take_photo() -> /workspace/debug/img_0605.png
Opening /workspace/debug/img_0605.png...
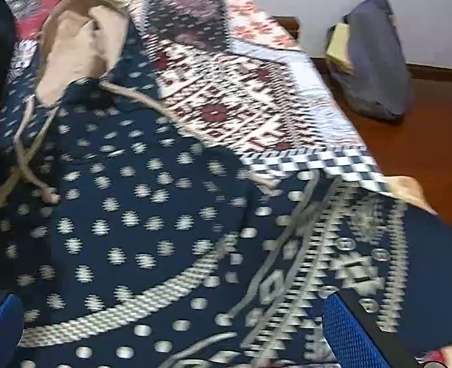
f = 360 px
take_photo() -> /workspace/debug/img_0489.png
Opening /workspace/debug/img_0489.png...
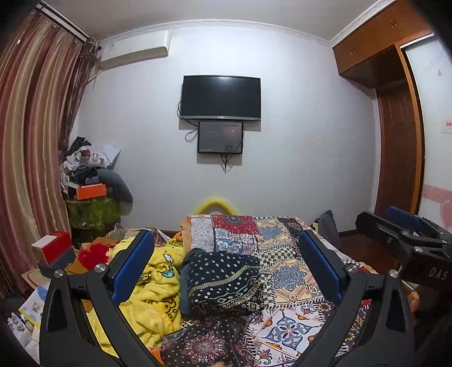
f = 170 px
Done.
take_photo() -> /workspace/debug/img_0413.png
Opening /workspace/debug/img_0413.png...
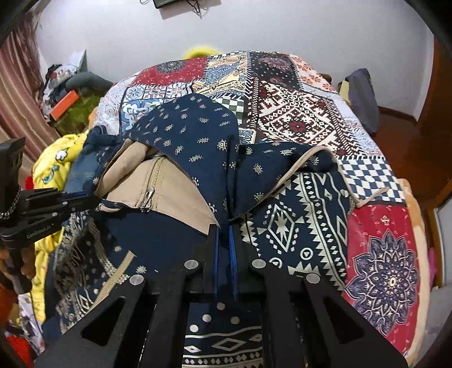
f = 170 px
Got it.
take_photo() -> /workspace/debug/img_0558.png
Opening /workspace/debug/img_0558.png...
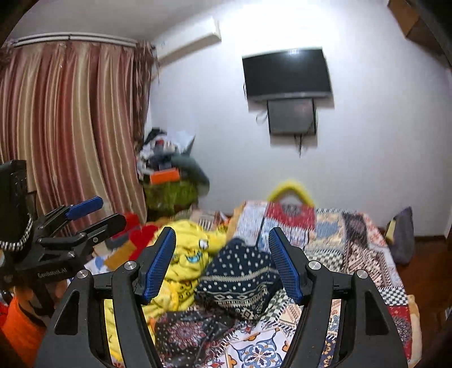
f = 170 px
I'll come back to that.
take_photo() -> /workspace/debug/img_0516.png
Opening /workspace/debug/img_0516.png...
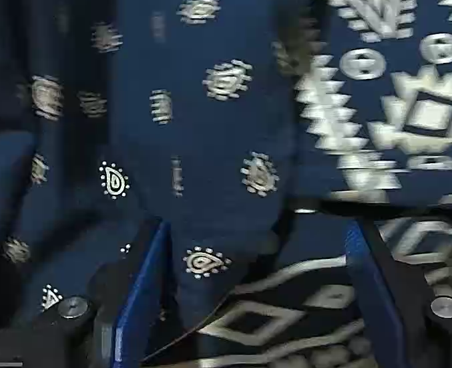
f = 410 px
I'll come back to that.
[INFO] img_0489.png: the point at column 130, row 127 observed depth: 146.1 centimetres
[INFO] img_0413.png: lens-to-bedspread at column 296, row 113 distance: 31.8 centimetres
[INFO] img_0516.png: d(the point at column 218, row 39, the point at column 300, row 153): 4.2 centimetres
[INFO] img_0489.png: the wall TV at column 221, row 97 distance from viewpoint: 140.4 centimetres
